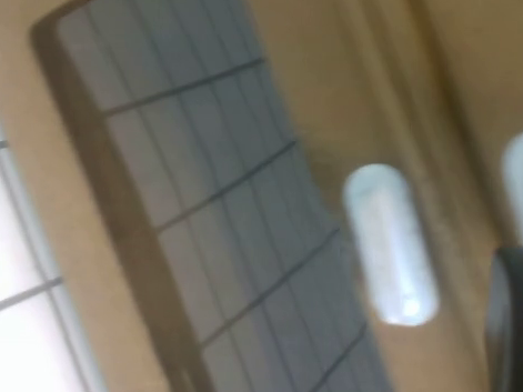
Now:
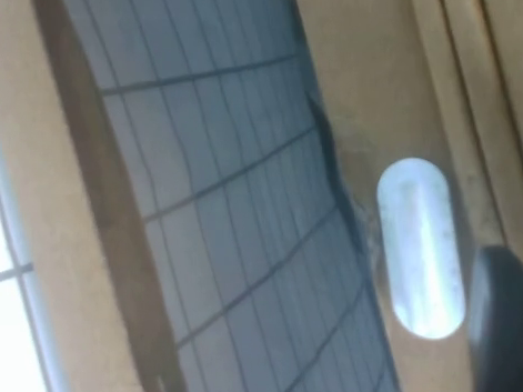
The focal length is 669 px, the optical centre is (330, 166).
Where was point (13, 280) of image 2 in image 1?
[43, 294]
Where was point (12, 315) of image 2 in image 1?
[48, 325]
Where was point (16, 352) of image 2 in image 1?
[53, 357]
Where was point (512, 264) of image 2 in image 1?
on the gripper
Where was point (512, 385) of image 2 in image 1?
on the gripper
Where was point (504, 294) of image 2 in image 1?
on the gripper
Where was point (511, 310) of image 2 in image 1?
on the gripper
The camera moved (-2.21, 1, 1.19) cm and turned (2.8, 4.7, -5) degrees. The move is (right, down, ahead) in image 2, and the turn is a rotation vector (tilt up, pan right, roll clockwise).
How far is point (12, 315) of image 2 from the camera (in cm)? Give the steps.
In image 1: (48, 325)
Lens distortion: small
With the camera's turn undone = (48, 325) rotated by (-2.8, -4.7, 5) degrees = (-38, 338)
Parallax in x = -38 - 12 = -50 px
Pixels from centre = -38 - 330 = -368 px
Depth = (focal length × move right - pixels from centre × move ahead) / parallax = (669 × (-2.21) - (-368) × 1.19) / (-50) = (-1478.49 - (-437.92)) / (-50) = -1040.57 / (-50) = 20.8 cm
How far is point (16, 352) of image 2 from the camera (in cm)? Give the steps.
In image 1: (53, 357)
Lens distortion: small
With the camera's turn undone = (53, 357) rotated by (-2.8, -4.7, 5) degrees = (-37, 372)
Parallax in x = -37 - 16 = -53 px
Pixels from centre = -37 - 330 = -367 px
Depth = (focal length × move right - pixels from centre × move ahead) / parallax = (669 × (-2.21) - (-367) × 1.19) / (-53) = (-1478.49 - (-436.73)) / (-53) = -1041.76 / (-53) = 19.7 cm
